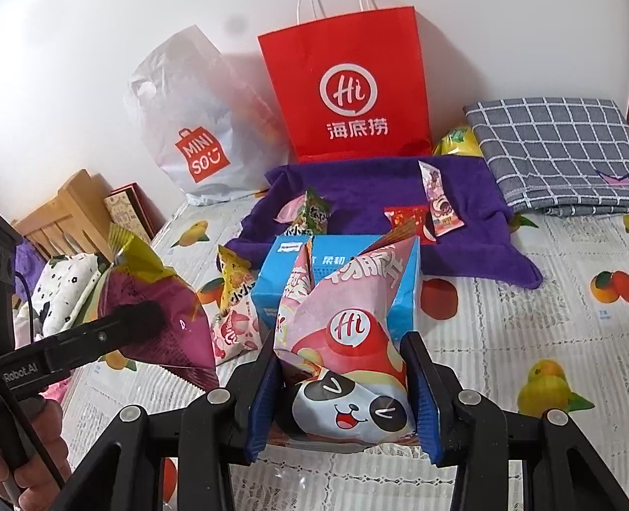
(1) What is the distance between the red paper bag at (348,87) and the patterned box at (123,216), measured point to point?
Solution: 79.0 cm
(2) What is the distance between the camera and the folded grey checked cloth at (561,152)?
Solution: 34.6 cm
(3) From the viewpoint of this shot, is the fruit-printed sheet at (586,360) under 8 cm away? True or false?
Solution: False
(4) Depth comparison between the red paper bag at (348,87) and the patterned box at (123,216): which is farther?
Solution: The patterned box
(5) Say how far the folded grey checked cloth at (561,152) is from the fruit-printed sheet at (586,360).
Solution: 34.0 cm
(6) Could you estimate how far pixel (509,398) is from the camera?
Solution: 19.6 cm
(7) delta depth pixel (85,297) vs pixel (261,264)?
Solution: 52.3 cm
